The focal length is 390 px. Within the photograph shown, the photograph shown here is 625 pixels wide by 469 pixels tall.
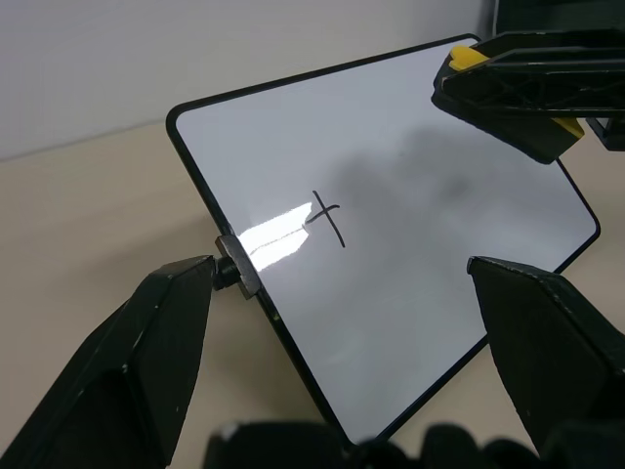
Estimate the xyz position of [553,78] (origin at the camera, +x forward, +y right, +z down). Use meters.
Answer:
(0.140, 0.089, -0.058)

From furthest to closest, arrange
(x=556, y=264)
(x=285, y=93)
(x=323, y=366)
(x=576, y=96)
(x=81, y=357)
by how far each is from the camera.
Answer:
(x=556, y=264) > (x=285, y=93) > (x=323, y=366) > (x=576, y=96) > (x=81, y=357)

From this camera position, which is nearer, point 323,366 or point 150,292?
point 150,292

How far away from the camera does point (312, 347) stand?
188 millimetres

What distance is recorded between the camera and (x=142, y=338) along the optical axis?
0.063 meters

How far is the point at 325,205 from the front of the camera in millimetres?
215

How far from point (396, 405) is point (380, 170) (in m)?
0.133

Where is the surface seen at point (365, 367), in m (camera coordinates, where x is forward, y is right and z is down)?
(0.195, 0.027, 0.067)

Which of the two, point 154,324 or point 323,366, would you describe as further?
point 323,366

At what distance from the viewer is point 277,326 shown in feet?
0.606

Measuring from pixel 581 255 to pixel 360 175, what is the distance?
19.1cm

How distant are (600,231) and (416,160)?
0.567 ft

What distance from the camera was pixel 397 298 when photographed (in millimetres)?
214

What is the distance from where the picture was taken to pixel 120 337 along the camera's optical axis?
0.206ft

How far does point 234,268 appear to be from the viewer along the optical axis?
0.597 feet

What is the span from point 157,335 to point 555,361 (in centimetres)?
7.1

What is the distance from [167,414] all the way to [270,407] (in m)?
0.150

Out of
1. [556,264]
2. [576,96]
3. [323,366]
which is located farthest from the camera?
[556,264]

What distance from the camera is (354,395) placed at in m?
0.188

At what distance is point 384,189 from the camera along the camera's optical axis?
234 mm

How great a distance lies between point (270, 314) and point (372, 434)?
0.077m

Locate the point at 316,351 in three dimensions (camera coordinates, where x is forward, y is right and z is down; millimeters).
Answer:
(188, 3, 56)
